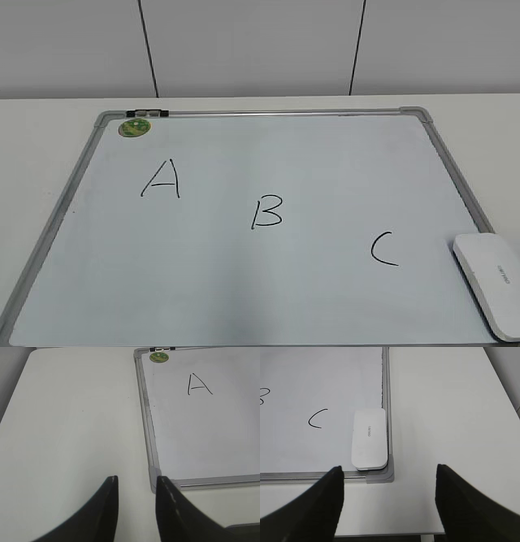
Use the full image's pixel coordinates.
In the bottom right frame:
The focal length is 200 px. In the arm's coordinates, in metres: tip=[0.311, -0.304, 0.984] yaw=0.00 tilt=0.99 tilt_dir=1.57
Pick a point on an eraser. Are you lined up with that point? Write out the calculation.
Eraser: pixel (369, 439)
Spot straight below the gripper: (385, 531)
Offset right in the picture ≈ -0.031 m
Offset up in the picture ≈ 0.157 m
Picture right, in the arm's axes = (cos(yaw), sin(yaw)) = (cos(0.00), sin(0.00)) = (1.000, 0.000)
Picture up, in the arm's axes = (-sin(yaw), cos(yaw)) = (0.000, 1.000)
Move = offset right * picture right + offset up * picture up = -0.031 * (1.000, 0.000) + 0.157 * (0.000, 1.000) = (-0.031, 0.157) m
Target = tip + move = (0.311, -0.304) + (-0.031, 0.157) = (0.280, -0.147) m
Length of the move = sqrt((-0.031)^2 + 0.157^2) = 0.160 m
Lined up (within 0.02 m)? 0.160 >= 0.02, so no
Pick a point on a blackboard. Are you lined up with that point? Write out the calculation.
Blackboard: pixel (320, 387)
Spot straight below the gripper: (385, 531)
Offset right in the picture ≈ -0.159 m
Offset up in the picture ≈ 0.330 m
Picture right, in the arm's axes = (cos(yaw), sin(yaw)) = (cos(0.00), sin(0.00)) = (1.000, 0.000)
Picture up, in the arm's axes = (-sin(yaw), cos(yaw)) = (0.000, 1.000)
Move = offset right * picture right + offset up * picture up = -0.159 * (1.000, 0.000) + 0.330 * (0.000, 1.000) = (-0.159, 0.330) m
Target = tip + move = (0.311, -0.304) + (-0.159, 0.330) = (0.152, 0.026) m
Length of the move = sqrt((-0.159)^2 + 0.330^2) = 0.366 m
Lined up (within 0.02 m)? 0.366 >= 0.02, so no
